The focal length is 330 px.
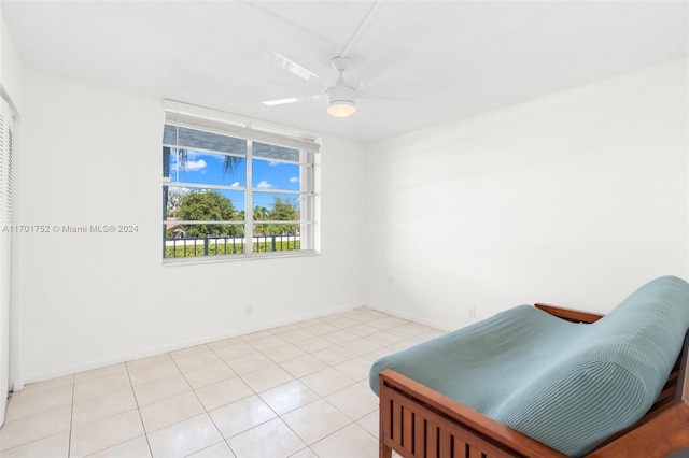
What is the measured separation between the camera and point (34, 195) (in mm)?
2697

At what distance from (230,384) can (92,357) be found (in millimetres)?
1373

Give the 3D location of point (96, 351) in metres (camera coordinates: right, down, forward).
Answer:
(-2.23, 1.10, 2.96)

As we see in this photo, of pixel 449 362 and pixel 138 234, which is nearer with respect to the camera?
pixel 449 362

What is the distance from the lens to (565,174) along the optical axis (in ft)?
10.1

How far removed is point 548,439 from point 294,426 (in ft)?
5.20

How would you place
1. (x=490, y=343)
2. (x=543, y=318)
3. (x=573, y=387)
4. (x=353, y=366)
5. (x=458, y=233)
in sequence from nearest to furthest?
(x=573, y=387), (x=490, y=343), (x=543, y=318), (x=353, y=366), (x=458, y=233)

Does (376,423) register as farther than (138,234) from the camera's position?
No

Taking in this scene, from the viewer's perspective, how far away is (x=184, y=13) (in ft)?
6.43

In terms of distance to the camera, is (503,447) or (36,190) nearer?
(503,447)

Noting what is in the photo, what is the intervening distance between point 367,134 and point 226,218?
7.24 ft

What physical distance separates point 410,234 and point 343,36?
286 centimetres

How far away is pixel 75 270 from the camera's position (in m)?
2.88

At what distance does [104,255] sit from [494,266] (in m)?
3.89

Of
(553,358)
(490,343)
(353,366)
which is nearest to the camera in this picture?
(553,358)

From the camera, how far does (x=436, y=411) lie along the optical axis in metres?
1.36

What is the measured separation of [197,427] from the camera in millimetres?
2111

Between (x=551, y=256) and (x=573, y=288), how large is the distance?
1.11 ft

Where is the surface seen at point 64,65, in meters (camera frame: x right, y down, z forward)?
(-2.21, -1.29, 2.60)

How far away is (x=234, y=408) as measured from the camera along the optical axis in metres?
2.32

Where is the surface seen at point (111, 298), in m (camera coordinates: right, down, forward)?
(-2.16, 0.64, 3.05)

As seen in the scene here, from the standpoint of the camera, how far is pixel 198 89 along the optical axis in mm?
3055

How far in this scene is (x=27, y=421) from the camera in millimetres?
2148
